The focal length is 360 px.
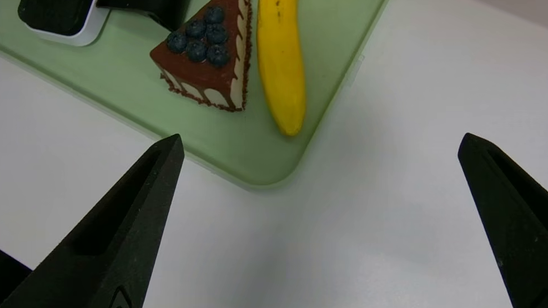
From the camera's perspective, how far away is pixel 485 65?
283 mm

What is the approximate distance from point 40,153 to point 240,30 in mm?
202

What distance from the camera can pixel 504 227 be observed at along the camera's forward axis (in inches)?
3.52

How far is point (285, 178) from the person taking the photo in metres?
0.285

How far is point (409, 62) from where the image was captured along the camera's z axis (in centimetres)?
29.1

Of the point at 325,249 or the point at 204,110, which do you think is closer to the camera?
the point at 325,249

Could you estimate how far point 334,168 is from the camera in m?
0.282

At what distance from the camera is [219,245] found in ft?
0.925

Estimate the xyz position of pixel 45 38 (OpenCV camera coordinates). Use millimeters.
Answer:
(-198, -100, 321)

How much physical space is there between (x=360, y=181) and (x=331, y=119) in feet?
0.180

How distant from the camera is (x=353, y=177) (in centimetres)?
27.9

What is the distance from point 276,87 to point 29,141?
22.3cm

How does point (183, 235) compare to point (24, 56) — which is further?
point (24, 56)

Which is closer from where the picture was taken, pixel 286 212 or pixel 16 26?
pixel 286 212

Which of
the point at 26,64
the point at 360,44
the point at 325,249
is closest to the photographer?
the point at 325,249

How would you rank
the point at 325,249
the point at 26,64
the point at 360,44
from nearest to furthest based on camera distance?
the point at 325,249
the point at 360,44
the point at 26,64

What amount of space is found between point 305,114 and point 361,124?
0.049 meters

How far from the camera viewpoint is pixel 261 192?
285 millimetres

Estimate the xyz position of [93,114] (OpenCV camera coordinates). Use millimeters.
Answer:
(-154, -34, 315)

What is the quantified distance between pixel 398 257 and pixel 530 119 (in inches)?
5.87

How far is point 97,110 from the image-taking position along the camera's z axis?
0.316m

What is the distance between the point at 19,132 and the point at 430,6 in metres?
0.369

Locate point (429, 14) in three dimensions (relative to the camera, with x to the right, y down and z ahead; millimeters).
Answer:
(130, -116, 297)
